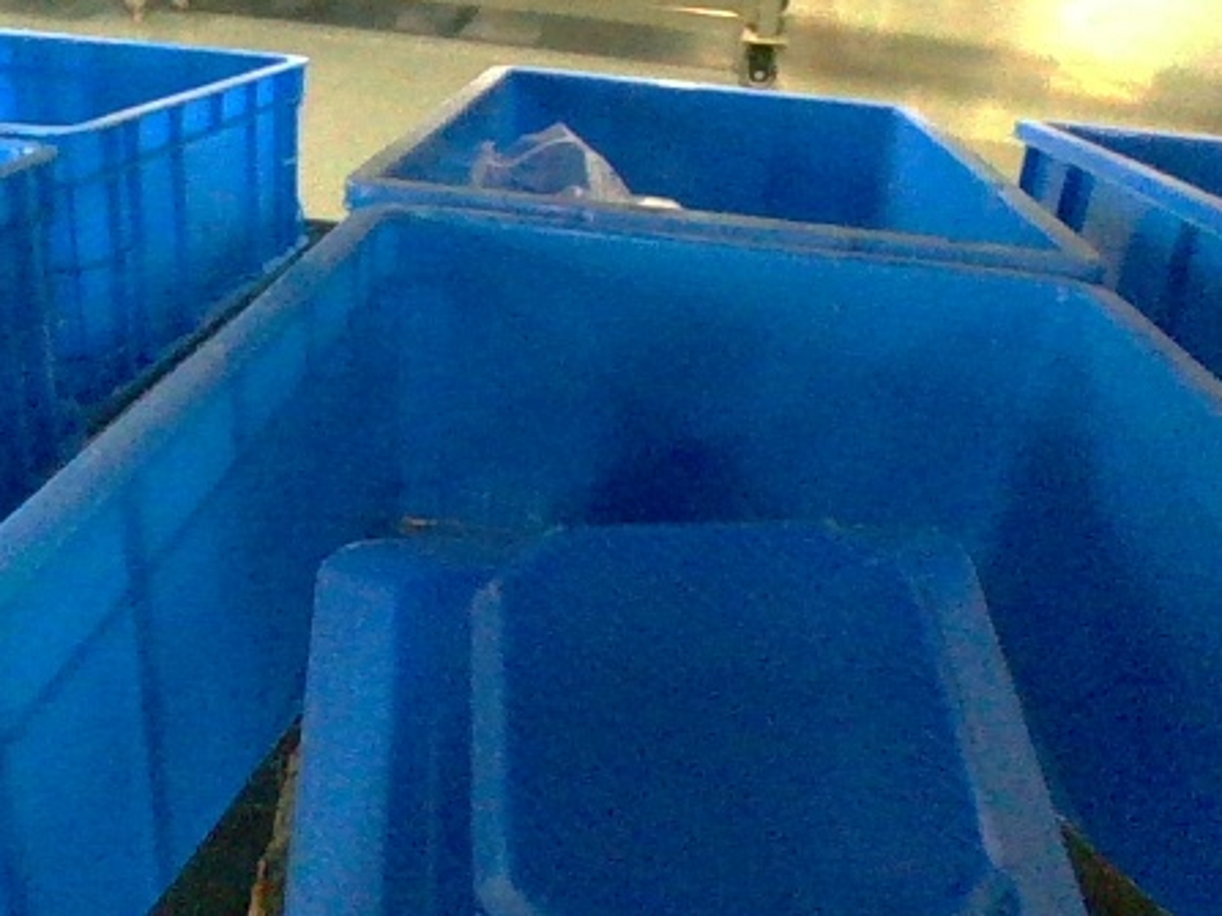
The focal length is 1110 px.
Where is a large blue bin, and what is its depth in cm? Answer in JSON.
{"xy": [876, 198], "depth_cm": 88.8}
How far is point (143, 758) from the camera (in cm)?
27.3
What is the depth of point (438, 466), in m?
0.535
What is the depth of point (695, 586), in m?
0.070
